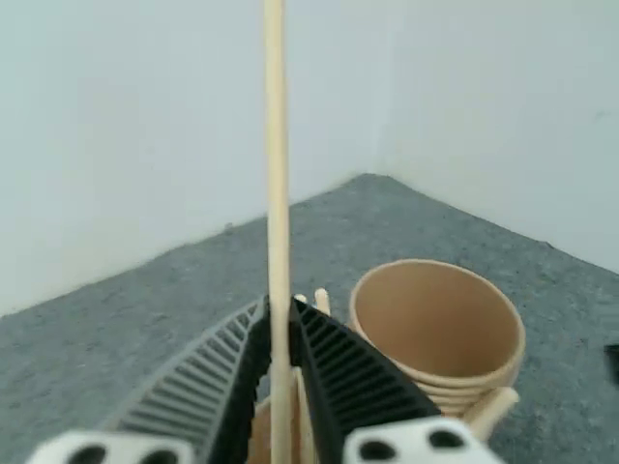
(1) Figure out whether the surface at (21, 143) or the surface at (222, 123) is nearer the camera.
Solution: The surface at (21, 143) is nearer.
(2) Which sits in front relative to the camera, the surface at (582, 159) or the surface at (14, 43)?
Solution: It's the surface at (14, 43).
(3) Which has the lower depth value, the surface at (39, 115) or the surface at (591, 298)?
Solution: Closer: the surface at (39, 115)
